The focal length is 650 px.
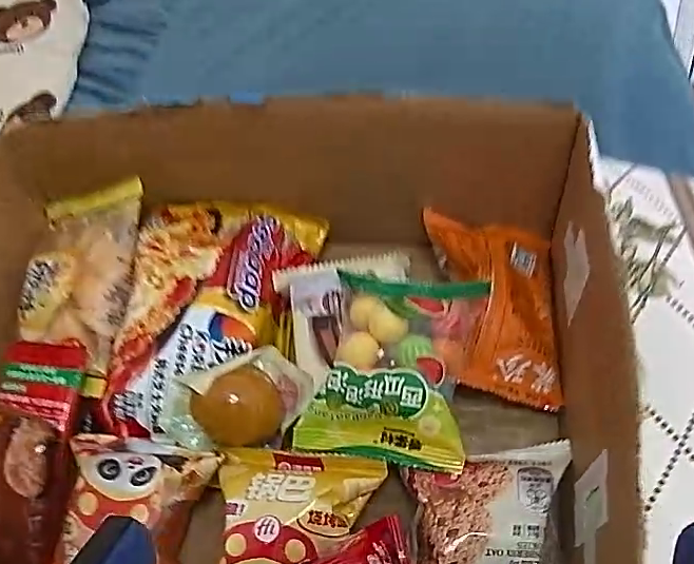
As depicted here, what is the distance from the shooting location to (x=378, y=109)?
1.052 feet

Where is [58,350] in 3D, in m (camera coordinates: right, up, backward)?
(-0.157, -0.034, -0.325)

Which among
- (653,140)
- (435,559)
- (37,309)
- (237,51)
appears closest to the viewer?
(435,559)

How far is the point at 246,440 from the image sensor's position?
29.2 centimetres

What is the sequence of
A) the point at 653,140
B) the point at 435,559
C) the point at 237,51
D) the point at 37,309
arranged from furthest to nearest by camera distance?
1. the point at 237,51
2. the point at 653,140
3. the point at 37,309
4. the point at 435,559

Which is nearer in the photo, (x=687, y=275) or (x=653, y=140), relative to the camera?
(x=687, y=275)

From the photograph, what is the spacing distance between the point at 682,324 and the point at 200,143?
0.288m

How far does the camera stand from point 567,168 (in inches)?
12.96

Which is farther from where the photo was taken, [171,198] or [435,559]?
[171,198]

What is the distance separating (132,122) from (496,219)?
8.44 inches

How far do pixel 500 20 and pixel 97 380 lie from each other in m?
0.945

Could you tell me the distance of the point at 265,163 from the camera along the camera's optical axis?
1.179 feet

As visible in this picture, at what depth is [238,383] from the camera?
293mm

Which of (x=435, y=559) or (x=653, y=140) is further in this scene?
(x=653, y=140)

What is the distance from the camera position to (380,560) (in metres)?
0.226

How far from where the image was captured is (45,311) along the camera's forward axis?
0.341 m

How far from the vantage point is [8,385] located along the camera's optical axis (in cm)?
32.3

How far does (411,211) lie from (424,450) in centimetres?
15.3

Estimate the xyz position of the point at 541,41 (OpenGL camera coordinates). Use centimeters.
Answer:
(30.4, 39.2, -96.1)

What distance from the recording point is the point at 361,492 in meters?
0.267

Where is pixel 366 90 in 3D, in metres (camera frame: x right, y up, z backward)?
(0.027, 0.298, -0.976)

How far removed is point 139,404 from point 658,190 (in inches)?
14.24

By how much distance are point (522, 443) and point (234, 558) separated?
0.488 ft
